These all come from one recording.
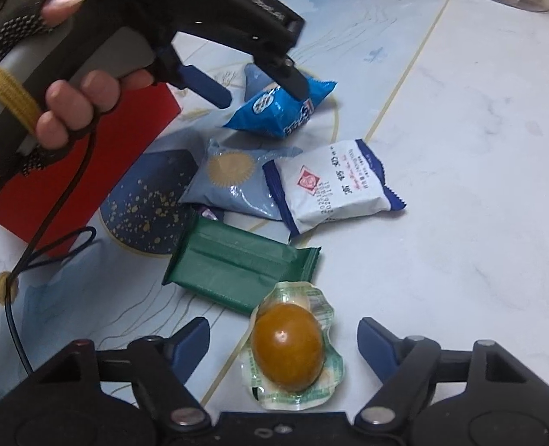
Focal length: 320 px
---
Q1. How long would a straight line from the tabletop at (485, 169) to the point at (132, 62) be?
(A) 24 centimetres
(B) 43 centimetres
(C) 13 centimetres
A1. (A) 24 centimetres

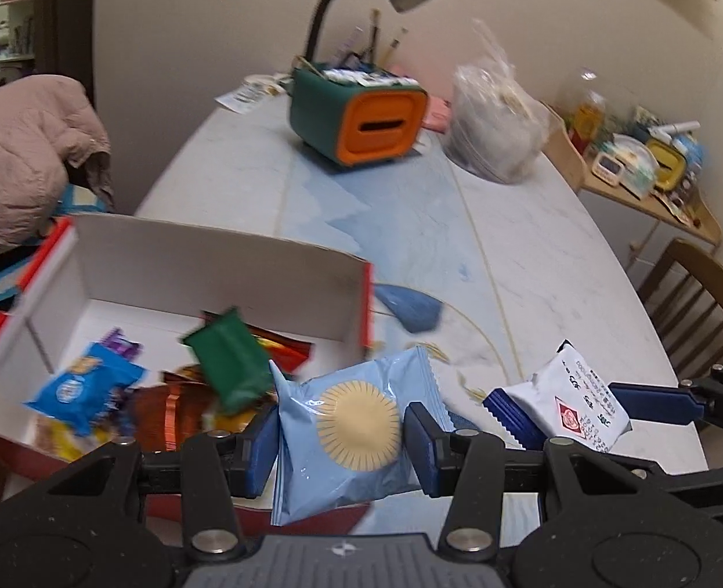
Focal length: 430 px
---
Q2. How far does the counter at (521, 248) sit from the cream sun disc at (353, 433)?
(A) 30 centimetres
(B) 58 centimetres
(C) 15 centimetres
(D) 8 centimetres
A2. (B) 58 centimetres

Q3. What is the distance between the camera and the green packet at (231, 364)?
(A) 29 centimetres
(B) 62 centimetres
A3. (A) 29 centimetres

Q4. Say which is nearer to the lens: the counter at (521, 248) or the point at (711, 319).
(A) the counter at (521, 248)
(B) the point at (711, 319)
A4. (A) the counter at (521, 248)

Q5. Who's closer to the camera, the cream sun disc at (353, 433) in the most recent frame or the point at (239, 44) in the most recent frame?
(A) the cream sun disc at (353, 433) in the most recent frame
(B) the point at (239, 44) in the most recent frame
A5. (A) the cream sun disc at (353, 433) in the most recent frame

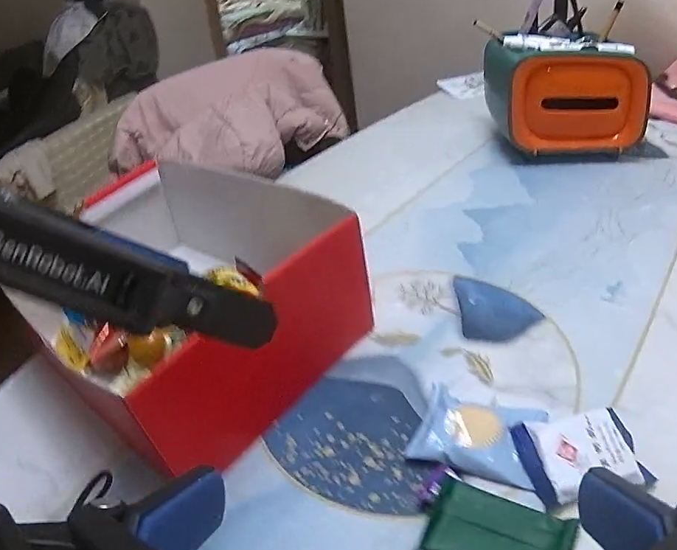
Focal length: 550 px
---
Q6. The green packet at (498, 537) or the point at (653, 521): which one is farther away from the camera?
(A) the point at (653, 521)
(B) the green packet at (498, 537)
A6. (B) the green packet at (498, 537)

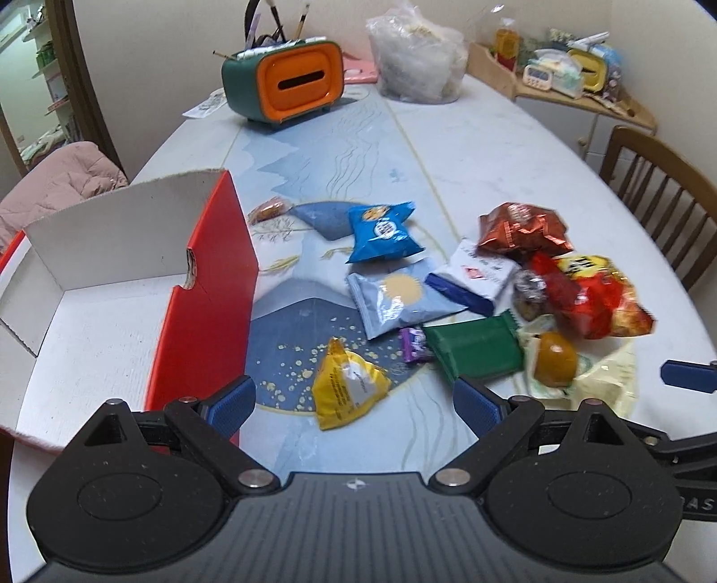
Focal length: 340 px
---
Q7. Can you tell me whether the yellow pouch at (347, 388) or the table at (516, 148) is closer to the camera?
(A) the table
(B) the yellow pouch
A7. (B) the yellow pouch

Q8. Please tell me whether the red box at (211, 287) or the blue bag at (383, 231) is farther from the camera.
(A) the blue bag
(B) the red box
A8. (A) the blue bag

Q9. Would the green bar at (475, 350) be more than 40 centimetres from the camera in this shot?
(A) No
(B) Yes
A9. (A) No

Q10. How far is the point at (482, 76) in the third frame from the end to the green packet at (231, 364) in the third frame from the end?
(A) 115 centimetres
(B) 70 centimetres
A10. (B) 70 centimetres

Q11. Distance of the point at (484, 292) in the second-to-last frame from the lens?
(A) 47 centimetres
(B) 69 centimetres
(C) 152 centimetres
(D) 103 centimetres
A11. (A) 47 centimetres

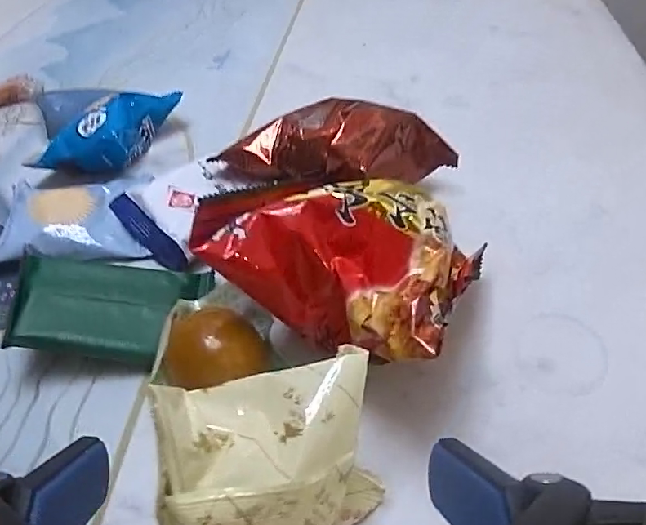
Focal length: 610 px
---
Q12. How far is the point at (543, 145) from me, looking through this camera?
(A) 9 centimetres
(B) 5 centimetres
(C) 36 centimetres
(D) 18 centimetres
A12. (C) 36 centimetres

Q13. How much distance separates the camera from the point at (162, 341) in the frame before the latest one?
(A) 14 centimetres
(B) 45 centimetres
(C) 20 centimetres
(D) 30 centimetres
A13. (A) 14 centimetres

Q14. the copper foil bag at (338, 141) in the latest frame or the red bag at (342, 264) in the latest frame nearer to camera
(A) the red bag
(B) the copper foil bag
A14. (A) the red bag

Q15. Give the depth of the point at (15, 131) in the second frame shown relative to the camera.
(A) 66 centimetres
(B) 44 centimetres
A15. (A) 66 centimetres

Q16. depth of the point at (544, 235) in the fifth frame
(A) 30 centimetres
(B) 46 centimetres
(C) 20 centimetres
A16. (A) 30 centimetres

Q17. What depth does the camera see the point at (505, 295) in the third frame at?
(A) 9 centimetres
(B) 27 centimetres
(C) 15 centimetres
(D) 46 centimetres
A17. (D) 46 centimetres

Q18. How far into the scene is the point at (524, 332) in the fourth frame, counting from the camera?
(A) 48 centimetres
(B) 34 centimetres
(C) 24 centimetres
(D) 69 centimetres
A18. (C) 24 centimetres

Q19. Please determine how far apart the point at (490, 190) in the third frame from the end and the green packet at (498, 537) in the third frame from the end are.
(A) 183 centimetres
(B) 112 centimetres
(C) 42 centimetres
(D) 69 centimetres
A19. (C) 42 centimetres

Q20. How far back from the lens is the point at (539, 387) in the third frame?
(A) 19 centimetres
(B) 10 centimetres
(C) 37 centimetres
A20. (C) 37 centimetres

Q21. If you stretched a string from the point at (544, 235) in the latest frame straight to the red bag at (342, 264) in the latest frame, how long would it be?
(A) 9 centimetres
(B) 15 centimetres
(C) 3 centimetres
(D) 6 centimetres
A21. (B) 15 centimetres

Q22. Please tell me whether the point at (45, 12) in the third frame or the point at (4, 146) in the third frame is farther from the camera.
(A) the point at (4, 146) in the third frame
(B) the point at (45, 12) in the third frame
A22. (B) the point at (45, 12) in the third frame

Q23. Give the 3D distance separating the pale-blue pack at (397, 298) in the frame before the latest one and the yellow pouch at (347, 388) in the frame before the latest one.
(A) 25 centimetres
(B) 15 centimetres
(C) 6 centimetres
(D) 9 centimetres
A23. (D) 9 centimetres

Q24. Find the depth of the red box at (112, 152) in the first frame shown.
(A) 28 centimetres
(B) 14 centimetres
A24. (A) 28 centimetres

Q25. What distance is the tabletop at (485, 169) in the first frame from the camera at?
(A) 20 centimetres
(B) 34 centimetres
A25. (A) 20 centimetres

